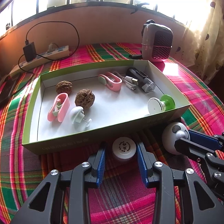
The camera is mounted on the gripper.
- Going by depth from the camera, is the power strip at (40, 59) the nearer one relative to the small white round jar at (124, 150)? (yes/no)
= no
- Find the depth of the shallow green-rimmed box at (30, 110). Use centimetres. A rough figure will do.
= 12
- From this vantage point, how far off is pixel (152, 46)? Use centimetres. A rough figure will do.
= 25
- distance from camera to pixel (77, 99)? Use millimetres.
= 144
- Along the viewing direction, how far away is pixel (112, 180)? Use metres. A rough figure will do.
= 0.10
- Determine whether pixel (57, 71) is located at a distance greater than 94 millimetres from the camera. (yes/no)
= yes
